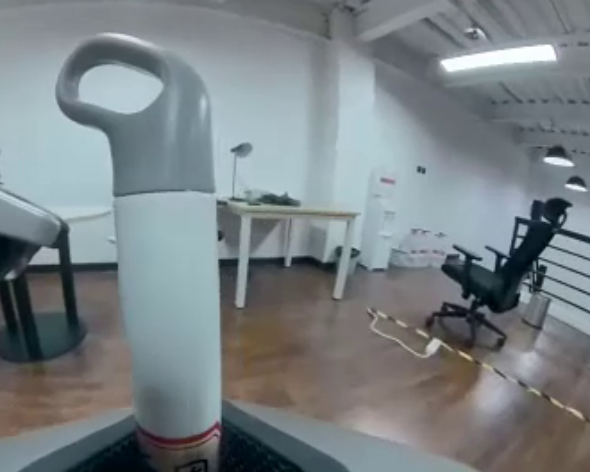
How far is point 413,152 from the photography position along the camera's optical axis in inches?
183.76

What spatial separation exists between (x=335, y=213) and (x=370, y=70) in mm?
2367

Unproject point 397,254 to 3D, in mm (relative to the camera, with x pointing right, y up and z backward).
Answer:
(1741, -295, -4791)

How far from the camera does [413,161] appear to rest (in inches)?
185.01

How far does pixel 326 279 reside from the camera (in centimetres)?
344.5

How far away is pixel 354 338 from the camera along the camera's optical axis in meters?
2.12

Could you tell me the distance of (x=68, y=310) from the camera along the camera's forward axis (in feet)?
4.66

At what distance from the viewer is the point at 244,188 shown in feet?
10.60

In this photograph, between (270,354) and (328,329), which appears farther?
(328,329)

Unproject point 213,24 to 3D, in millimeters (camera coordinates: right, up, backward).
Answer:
(-708, 2429, -2596)

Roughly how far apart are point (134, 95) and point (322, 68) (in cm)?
240.5

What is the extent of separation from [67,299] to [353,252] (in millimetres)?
3390

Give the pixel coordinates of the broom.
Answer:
(163,326)

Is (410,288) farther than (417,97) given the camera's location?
No

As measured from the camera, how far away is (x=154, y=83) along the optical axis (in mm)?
2398

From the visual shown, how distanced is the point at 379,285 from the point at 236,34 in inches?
135.55

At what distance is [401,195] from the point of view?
468.7 cm

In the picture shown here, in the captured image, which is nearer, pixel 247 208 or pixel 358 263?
pixel 247 208
